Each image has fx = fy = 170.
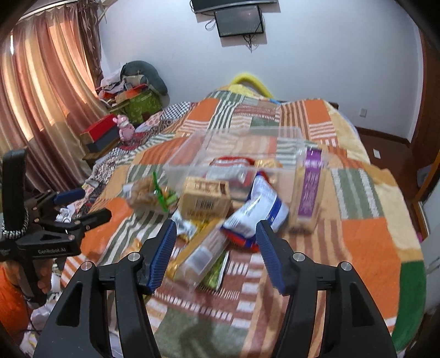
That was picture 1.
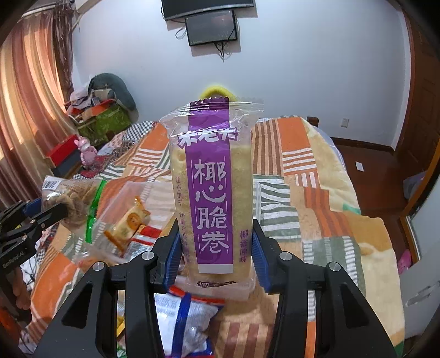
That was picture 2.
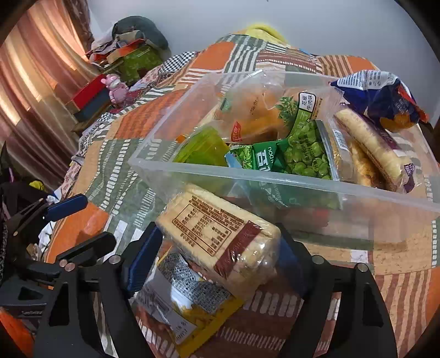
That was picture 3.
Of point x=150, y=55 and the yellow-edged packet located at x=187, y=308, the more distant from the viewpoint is point x=150, y=55.
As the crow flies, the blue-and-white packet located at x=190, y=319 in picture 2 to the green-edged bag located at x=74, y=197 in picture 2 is 7.2 in.
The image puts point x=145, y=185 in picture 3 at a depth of 7.8 in.
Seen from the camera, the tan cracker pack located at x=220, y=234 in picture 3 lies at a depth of 3.3 in.
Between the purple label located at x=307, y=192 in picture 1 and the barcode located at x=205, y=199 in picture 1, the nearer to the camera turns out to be the purple label.
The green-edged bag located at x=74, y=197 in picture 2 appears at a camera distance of 5.7 in.
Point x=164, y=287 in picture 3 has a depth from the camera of 3.9 in.
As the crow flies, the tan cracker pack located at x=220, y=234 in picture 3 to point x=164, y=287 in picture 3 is 2.5 in.
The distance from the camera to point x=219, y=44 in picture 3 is 19.1 in.
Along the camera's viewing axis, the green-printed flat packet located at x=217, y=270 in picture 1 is 7.5 in out.
